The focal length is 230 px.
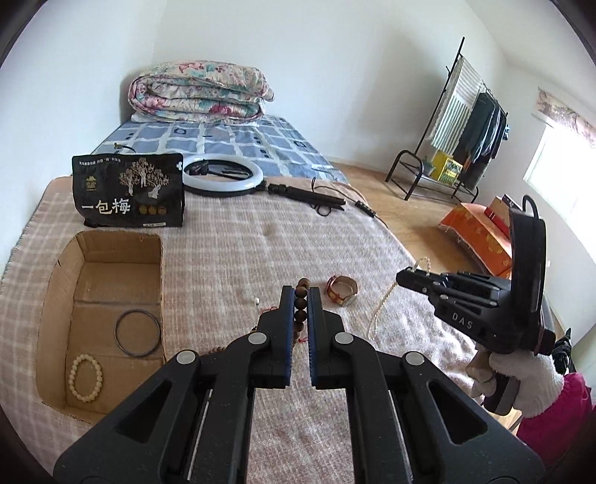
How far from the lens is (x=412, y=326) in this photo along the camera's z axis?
379mm

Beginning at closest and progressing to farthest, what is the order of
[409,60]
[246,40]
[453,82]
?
1. [246,40]
2. [453,82]
3. [409,60]

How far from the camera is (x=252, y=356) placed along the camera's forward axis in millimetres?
67

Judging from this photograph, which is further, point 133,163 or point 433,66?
point 433,66

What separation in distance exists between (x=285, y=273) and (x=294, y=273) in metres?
0.018

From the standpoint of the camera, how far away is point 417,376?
0.174 ft

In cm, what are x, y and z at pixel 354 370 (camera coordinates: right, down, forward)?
(1.7, 4.2, 6.0)

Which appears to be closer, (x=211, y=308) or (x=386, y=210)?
(x=211, y=308)

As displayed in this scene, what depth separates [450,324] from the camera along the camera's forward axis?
0.141m

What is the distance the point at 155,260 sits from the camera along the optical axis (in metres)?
0.313

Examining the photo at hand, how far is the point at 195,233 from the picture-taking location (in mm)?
408

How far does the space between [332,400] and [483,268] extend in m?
1.687

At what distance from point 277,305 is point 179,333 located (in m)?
0.155

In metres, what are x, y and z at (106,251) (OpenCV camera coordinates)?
(-0.308, 0.028, 0.271)

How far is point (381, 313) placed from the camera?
0.387m

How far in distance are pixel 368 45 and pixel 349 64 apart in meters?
0.270

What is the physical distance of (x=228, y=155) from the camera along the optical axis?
0.701 metres
